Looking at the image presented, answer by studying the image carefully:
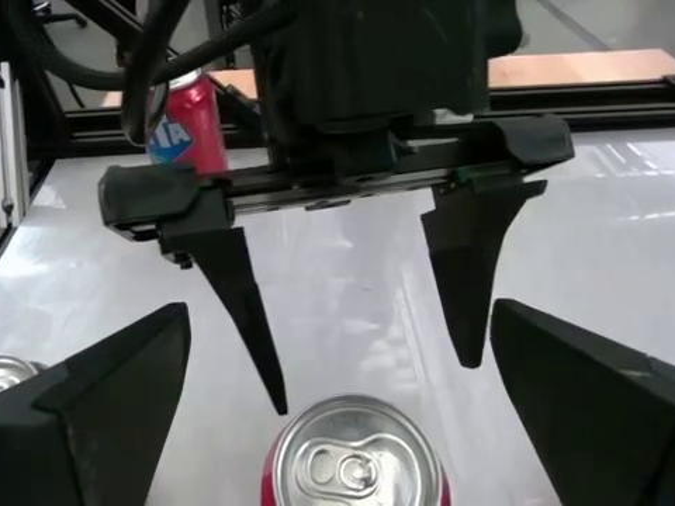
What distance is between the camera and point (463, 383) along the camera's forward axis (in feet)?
1.004

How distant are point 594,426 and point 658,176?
47.0 cm

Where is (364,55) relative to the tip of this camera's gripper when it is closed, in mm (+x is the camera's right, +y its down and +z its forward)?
(6, -70, 10)

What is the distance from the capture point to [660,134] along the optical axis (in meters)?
0.508

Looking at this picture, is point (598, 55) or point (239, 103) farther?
point (598, 55)

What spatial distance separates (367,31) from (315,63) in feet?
0.054

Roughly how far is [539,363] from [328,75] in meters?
0.087

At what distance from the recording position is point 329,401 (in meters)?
0.164

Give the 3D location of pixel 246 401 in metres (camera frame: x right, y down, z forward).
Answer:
(-0.059, 0.096, 0.291)

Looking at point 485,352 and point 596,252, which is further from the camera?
point 596,252

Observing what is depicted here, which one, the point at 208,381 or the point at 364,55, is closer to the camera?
the point at 364,55

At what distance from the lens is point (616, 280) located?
1.211 ft

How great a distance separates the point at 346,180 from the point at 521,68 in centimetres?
52.8

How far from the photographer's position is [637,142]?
19.60 inches

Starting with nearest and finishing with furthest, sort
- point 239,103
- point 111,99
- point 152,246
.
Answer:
1. point 152,246
2. point 239,103
3. point 111,99

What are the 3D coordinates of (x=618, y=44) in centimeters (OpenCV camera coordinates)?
(149.5, -111.9, 257.3)

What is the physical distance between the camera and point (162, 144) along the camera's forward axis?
345mm

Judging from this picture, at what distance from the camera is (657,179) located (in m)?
0.456

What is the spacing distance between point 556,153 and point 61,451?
188 millimetres

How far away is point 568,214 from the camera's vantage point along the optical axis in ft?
1.378

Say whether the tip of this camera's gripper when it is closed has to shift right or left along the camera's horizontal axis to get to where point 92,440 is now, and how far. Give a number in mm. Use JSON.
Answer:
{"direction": "left", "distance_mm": 34}

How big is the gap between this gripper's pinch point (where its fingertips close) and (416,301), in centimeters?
24.8

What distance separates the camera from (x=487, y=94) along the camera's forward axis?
0.129m

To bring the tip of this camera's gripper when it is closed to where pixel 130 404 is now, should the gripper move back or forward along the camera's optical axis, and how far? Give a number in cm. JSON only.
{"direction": "back", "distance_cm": 3.9}

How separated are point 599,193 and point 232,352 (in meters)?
0.359

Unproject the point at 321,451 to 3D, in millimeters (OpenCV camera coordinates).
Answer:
(-6, 66, 152)

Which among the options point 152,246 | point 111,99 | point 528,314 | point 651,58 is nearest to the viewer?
point 528,314
